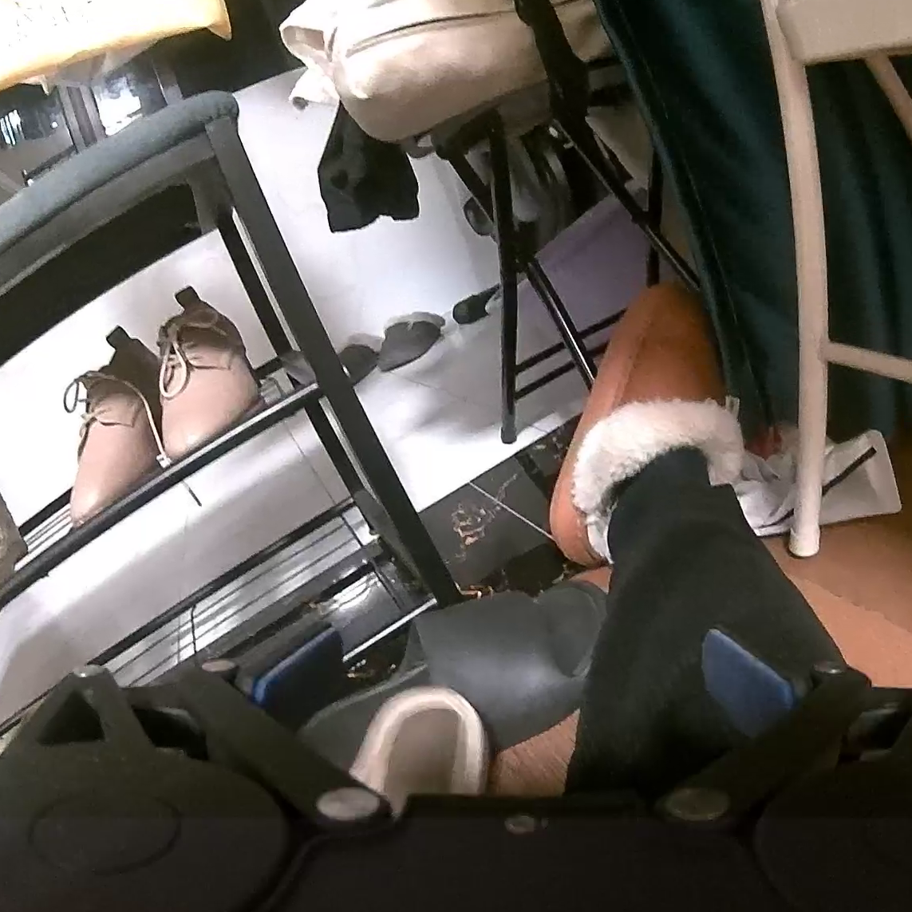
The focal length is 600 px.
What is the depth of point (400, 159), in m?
0.526
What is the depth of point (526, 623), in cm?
39.5
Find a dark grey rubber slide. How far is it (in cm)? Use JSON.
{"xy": [519, 654], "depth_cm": 38.2}
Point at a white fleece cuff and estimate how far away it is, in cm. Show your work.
Position in the image: (638, 432)
Opposite edges: (575, 507), (732, 411)
Apparent size = sqrt((732 - 575)^2 + (507 - 411)^2) = 184 px
Physical size: about 14.4 cm
Depth = focal length * physical size / apparent size = 600 * 14.4 / 184 = 47.0 cm
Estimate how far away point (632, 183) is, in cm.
66.4
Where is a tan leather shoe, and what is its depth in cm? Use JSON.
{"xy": [208, 384], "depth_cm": 40.4}
